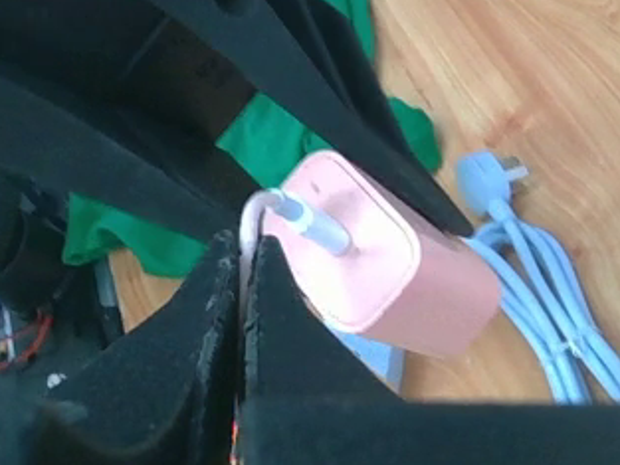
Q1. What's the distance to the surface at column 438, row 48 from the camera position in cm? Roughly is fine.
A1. 57cm

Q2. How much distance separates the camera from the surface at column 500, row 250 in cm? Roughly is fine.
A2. 48cm

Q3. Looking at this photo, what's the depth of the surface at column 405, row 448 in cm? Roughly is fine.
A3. 3cm

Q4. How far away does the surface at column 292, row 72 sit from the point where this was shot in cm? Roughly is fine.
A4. 19cm

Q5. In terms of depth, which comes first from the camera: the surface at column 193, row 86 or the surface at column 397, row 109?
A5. the surface at column 193, row 86

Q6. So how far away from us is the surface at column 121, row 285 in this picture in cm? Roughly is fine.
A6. 60cm

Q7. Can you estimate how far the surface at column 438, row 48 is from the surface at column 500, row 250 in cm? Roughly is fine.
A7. 16cm

